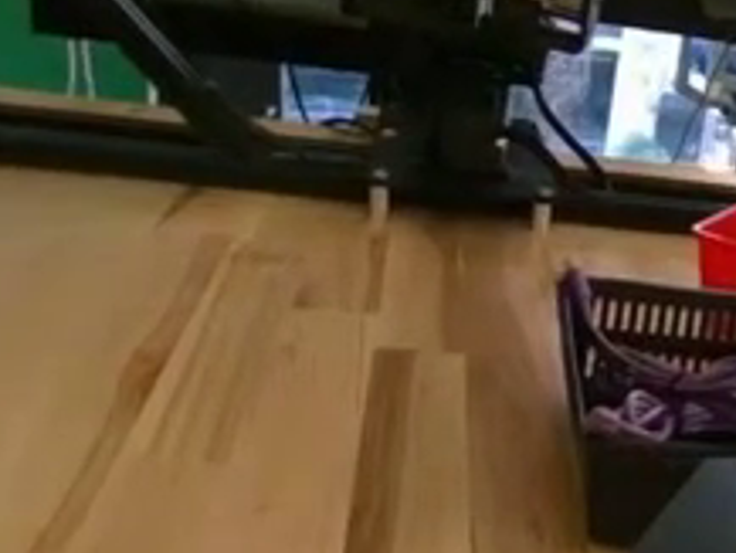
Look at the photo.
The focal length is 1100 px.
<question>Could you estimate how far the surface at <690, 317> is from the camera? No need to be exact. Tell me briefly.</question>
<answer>It's roughly 51 cm from the lens.</answer>
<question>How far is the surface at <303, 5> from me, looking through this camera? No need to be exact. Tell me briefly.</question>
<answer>Close to 110 cm.</answer>
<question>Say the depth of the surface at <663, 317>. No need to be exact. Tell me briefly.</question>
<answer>It's about 51 cm away.</answer>
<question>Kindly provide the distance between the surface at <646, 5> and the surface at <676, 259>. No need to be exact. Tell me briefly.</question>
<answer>Looks like 44 cm.</answer>
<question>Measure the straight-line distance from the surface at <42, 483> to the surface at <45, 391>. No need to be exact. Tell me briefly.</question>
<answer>7 cm or so.</answer>
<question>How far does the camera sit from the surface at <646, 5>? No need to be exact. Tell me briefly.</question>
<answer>Close to 106 cm.</answer>
